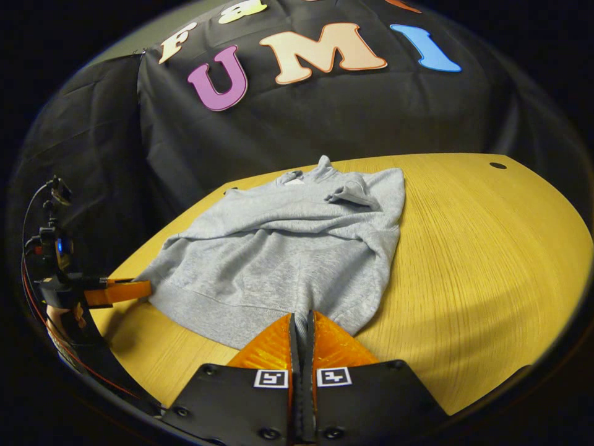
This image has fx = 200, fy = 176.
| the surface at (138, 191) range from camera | 74.9 centimeters. |
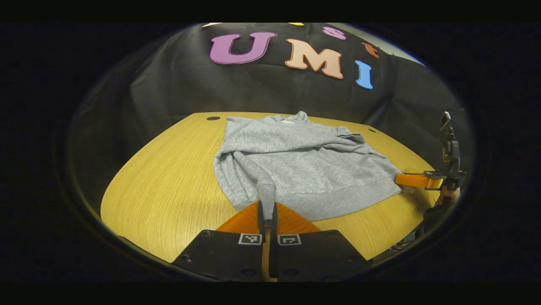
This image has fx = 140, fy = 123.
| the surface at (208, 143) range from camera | 30.7 centimeters. |
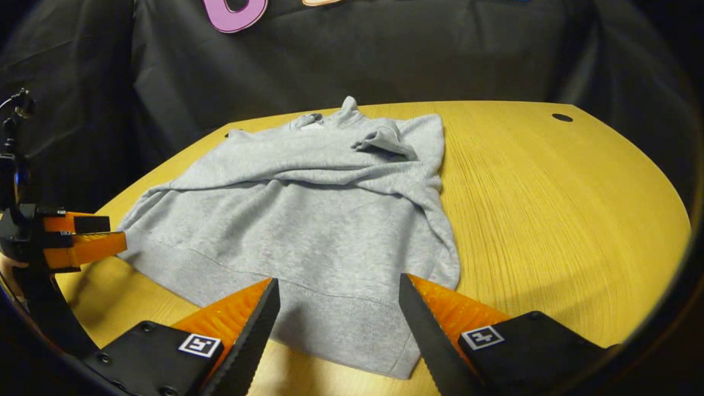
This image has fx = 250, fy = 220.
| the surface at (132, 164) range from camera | 68.1 centimeters. |
